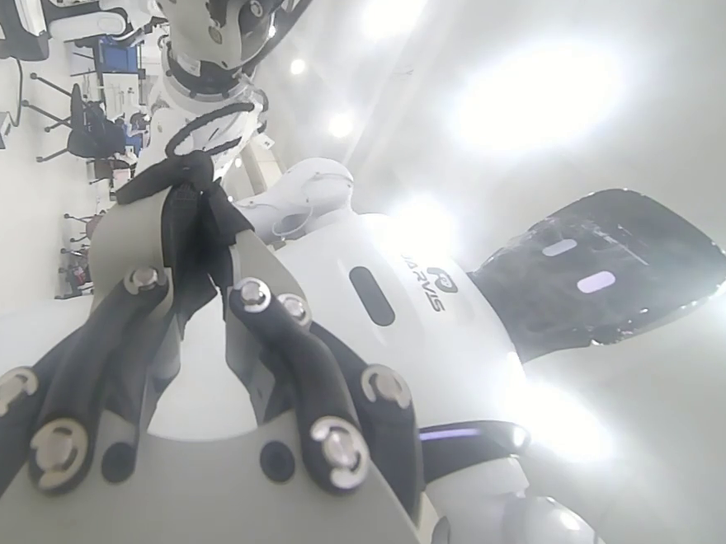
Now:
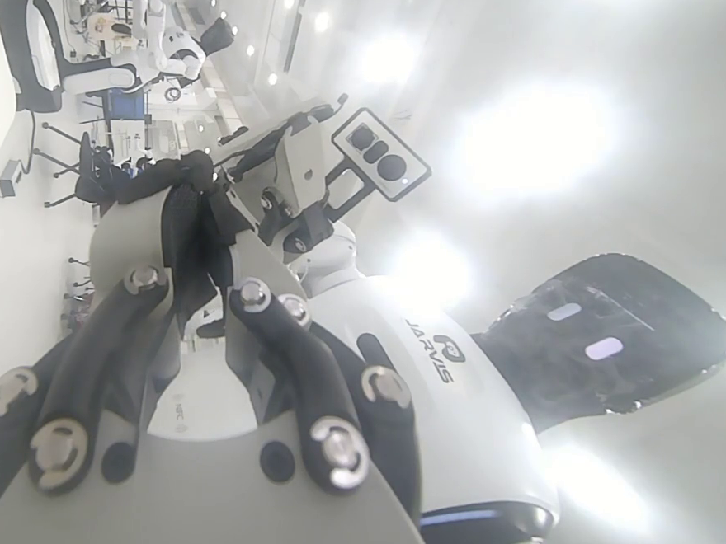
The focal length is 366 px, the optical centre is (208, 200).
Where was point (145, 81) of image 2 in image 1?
[137, 27]
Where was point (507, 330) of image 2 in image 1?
[500, 266]
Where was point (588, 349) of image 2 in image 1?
[580, 283]
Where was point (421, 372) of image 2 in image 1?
[413, 302]
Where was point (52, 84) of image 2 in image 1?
[37, 29]
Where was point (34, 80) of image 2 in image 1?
[17, 24]
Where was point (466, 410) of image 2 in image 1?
[455, 338]
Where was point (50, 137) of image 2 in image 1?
[39, 88]
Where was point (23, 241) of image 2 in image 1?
[15, 195]
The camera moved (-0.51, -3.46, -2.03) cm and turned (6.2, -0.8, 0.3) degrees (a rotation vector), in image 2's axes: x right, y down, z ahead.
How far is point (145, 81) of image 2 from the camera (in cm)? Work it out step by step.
Match in image 1: (137, 27)
Lens distortion: small
Without the rotation = (137, 27) rotated by (-6.2, 0.8, -0.3) degrees = (144, 74)
Disparity in y = 74 - 81 = -7 px, too small to triangulate
Depth: about 250.0 cm
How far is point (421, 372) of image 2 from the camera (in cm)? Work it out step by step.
Match in image 1: (413, 302)
Lens distortion: small
Without the rotation = (413, 302) rotated by (-6.2, 0.8, -0.3) degrees = (428, 346)
Disparity in y = 346 - 372 = -26 px
Pixels from centre = 346 - 200 = 146 px
Depth = (focal length * move down - pixels from centre * move ahead) / disparity = (366 * (-3.46) - 146 * (-2.03)) / (-26) = (-1266.36 - (-296.38)) / (-26) = -969.98 / (-26) = 37.3 cm
